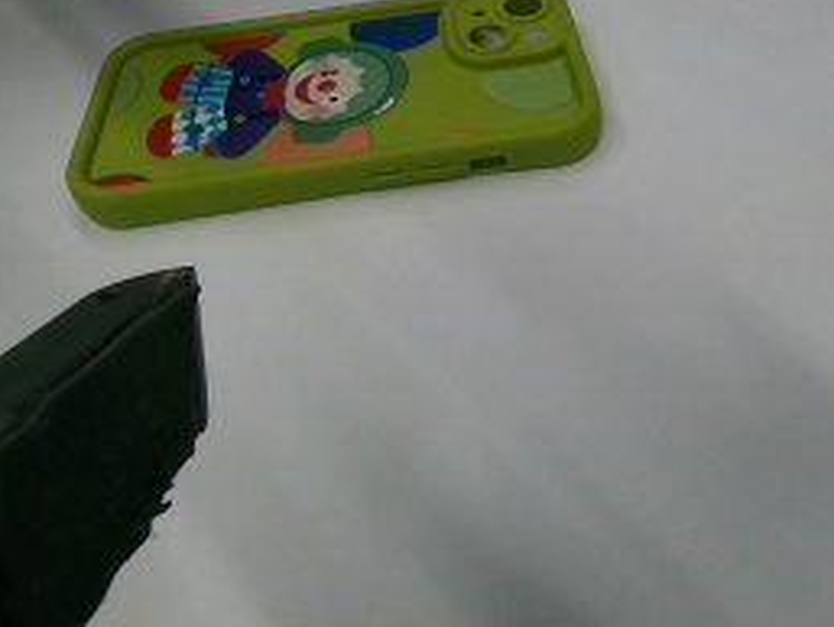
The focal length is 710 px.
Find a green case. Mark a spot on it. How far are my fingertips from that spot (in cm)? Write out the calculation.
Where the fingertips would meet: at (532, 278), depth ≈ 11.2 cm
Green case: at (417, 89), depth ≈ 20.9 cm
Ahead = object depth − fingertip depth = 20.9 − 11.2 = 9.7 cm
Right of the fingertips ≈ -2.7 cm
Down from the fingertips ≈ -5.0 cm
Distance = √(ahead² + right² + down²) = √(9.7² + (-2.7)² + (-5.0)²) = 11.2 cm
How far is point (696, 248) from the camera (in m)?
0.178
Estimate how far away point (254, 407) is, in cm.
16.2
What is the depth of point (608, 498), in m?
0.142
